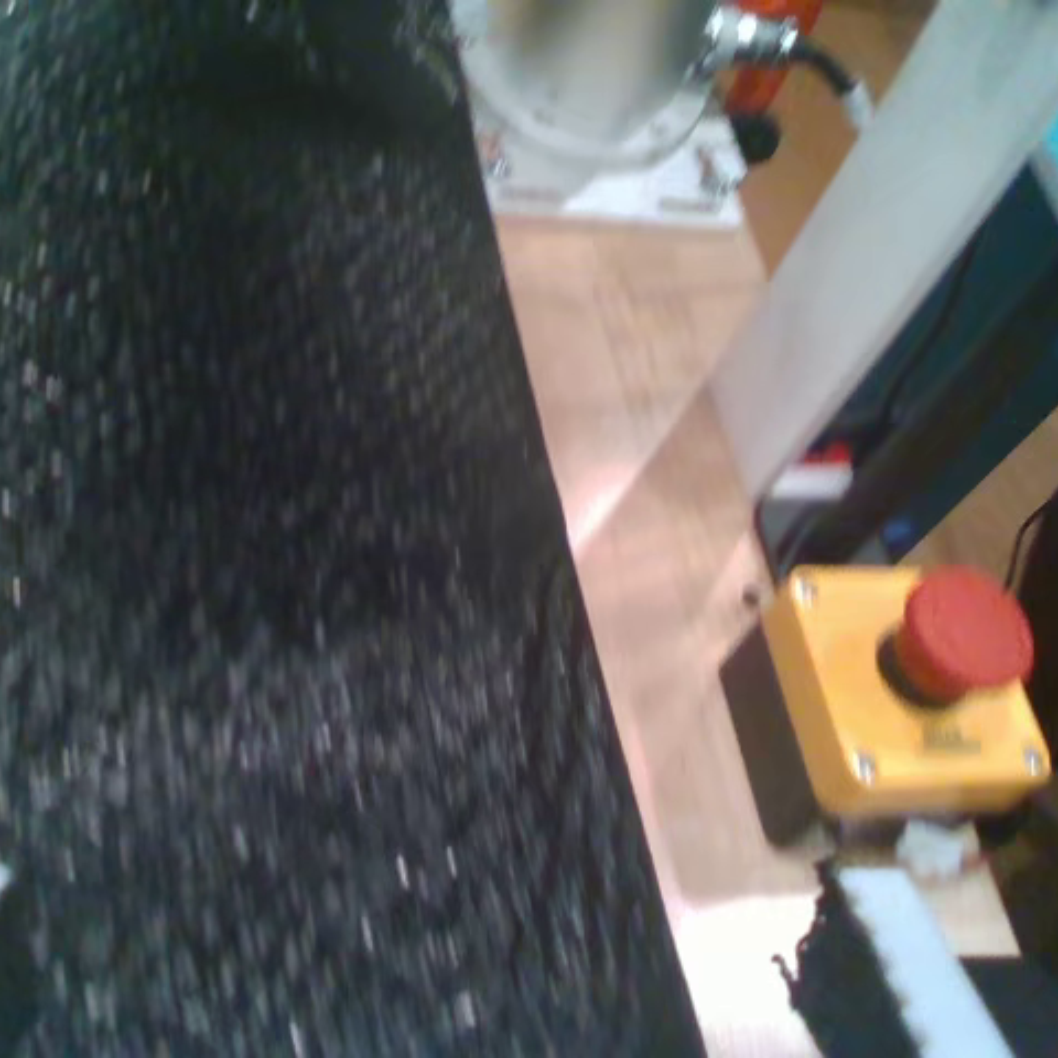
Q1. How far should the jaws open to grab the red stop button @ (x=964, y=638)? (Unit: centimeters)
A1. 3.8 cm.

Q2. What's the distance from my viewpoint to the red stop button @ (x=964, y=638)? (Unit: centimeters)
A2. 38.7 cm.

